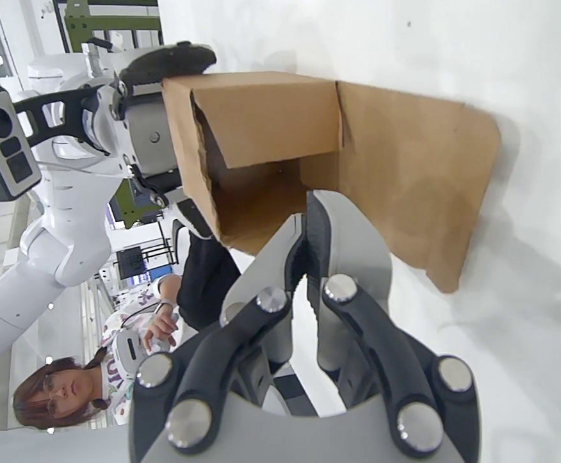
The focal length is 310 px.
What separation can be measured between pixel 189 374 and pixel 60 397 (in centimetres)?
119.1

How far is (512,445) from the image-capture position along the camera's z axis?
0.13 metres

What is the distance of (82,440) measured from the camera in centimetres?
46.1

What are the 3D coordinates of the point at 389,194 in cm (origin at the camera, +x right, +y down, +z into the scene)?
(5.4, -1.9, 14.8)

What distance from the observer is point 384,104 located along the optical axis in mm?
132

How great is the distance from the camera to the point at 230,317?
88mm

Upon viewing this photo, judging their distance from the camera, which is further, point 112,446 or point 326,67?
point 112,446

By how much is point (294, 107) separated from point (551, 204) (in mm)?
121

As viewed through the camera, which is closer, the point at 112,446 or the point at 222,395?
the point at 222,395

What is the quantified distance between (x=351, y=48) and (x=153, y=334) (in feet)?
3.31

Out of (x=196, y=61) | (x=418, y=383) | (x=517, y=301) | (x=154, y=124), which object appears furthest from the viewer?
(x=154, y=124)

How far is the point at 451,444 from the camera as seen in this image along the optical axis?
0.05m

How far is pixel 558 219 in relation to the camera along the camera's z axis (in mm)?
83

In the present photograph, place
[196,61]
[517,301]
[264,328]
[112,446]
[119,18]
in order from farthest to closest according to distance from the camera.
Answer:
1. [119,18]
2. [112,446]
3. [196,61]
4. [517,301]
5. [264,328]

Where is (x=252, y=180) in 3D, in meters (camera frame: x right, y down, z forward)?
(-0.022, -0.039, 0.228)

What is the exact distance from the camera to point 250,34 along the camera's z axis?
9.50 inches

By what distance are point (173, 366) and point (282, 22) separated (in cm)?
21.0

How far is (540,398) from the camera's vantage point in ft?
0.35

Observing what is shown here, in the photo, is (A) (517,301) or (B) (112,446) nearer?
(A) (517,301)

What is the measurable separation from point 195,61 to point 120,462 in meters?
0.52

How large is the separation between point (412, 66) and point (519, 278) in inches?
3.66

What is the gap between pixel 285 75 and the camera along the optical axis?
182 mm

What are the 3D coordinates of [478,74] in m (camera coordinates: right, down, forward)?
(0.067, -0.054, 0.092)
